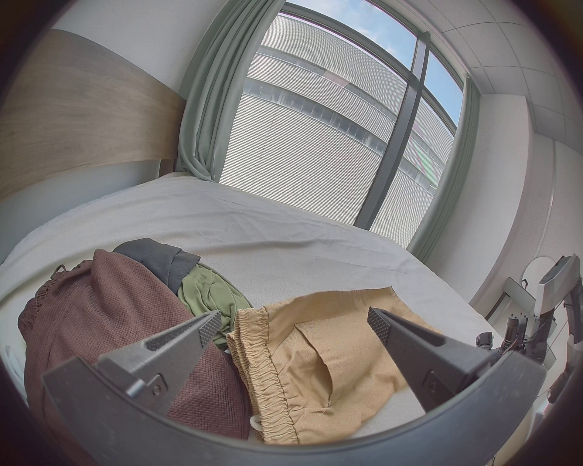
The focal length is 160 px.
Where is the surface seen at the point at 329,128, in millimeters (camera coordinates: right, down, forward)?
(292, -810, 1056)

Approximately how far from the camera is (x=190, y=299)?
17.7 centimetres

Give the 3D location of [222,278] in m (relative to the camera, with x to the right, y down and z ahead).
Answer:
(-0.122, 0.080, 0.259)

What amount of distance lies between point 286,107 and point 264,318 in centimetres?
125.6

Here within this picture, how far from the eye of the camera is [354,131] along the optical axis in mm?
1105

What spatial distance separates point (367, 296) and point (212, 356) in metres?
0.346

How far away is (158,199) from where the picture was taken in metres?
0.446

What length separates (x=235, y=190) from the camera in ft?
3.083

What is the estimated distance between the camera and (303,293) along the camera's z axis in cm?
32.9

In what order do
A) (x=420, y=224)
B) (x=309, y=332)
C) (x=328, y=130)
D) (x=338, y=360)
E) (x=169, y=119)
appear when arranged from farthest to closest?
(x=420, y=224), (x=328, y=130), (x=169, y=119), (x=309, y=332), (x=338, y=360)

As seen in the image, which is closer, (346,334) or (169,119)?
(346,334)

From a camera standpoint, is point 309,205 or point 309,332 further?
point 309,205

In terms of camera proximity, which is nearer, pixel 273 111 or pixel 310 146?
pixel 273 111

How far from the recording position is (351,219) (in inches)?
57.84

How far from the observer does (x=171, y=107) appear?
0.581 meters

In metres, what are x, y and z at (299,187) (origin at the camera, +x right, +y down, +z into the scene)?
(0.065, -0.360, 1.220)

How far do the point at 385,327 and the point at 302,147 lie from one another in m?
1.231

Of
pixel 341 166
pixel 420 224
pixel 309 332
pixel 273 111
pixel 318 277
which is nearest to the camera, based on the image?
pixel 309 332

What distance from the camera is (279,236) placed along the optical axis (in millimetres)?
551

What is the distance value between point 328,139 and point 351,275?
3.517ft

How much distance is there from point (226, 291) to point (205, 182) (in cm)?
87.6

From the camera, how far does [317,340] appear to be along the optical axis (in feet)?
0.561

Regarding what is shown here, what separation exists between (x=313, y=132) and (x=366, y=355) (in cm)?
128.3
